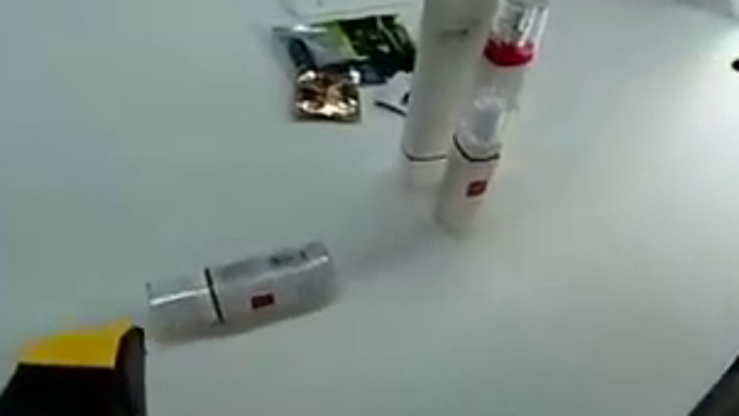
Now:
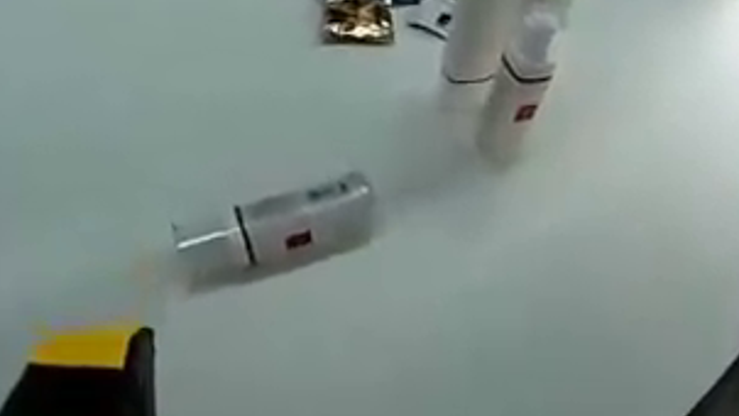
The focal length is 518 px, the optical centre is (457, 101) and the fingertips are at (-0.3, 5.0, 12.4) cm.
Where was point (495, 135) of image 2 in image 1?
[449, 209]
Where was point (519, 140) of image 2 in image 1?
[473, 214]
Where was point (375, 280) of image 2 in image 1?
[338, 339]
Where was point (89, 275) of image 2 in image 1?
[70, 322]
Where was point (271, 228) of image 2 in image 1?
[237, 290]
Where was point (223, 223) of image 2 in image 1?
[194, 284]
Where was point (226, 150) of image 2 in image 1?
[199, 216]
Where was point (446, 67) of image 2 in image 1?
[405, 145]
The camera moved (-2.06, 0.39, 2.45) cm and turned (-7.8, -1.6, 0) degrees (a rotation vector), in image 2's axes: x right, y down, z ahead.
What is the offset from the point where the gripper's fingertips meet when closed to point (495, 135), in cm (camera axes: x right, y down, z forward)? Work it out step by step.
Same point in image 1: (449, 209)
Lens distortion: small
Without the rotation = (449, 209) rotated by (7.8, 1.6, 0) degrees = (464, 137)
Parallax in x = 464 - 495 = -31 px
Pixels from centre = 464 - 457 = 7 px
Depth = (focal length * move right - pixels from centre * move ahead) / parallax = (518 * (-2.06) - 7 * 2.45) / (-31) = (-1067.08 - 17.15) / (-31) = -1084.23 / (-31) = 35.0 cm
Right of the camera = (x - centre x) * depth / focal length = (495 - 457) * 35.0 / 518 = 2.6 cm
Down from the camera = (y - centre y) * depth / focal length = (135 - 101) * 35.0 / 518 = 2.3 cm
Offset = (right, down, depth) - fingertips = (2.6, 2.3, 35.0) - (-0.3, 5.0, 12.4) = (2.9, -2.7, 22.6) cm
Would closing now pinch that exact spot? no
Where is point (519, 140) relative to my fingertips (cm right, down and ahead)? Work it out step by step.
Same point in image 1: (473, 214)
Lens distortion: small
Without the rotation = (473, 214) rotated by (7.8, 1.6, 0) degrees = (487, 142)
Parallax in x = 487 - 519 = -32 px
Pixels from centre = 487 - 457 = 30 px
Depth = (focal length * move right - pixels from centre * move ahead) / parallax = (518 * (-2.06) - 30 * 2.45) / (-32) = (-1067.08 - 73.5) / (-32) = -1140.58 / (-32) = 35.6 cm
Right of the camera = (x - centre x) * depth / focal length = (519 - 457) * 35.6 / 518 = 4.3 cm
Down from the camera = (y - centre y) * depth / focal length = (140 - 101) * 35.6 / 518 = 2.7 cm
Offset = (right, down, depth) - fingertips = (4.3, 2.7, 35.6) - (-0.3, 5.0, 12.4) = (4.6, -2.3, 23.2) cm
Would closing now pinch that exact spot? no
